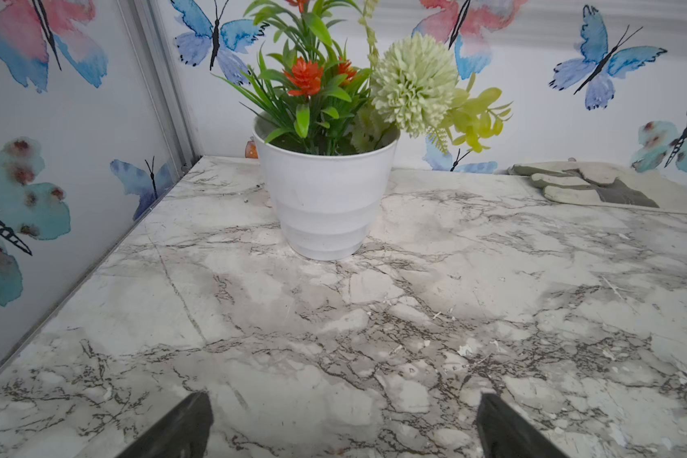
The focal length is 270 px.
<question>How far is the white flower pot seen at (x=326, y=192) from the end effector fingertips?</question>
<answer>14.9 cm</answer>
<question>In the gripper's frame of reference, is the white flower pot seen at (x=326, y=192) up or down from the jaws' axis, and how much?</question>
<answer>2.9 cm up</answer>
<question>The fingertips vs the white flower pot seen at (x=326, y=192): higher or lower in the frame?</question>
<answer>lower</answer>
